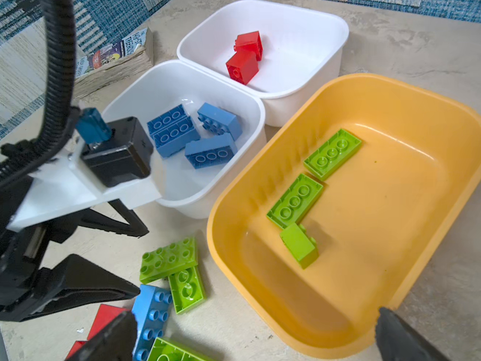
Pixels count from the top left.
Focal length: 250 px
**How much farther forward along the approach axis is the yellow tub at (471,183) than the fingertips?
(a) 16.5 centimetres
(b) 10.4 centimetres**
b

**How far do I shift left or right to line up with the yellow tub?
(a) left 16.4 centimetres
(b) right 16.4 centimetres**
b

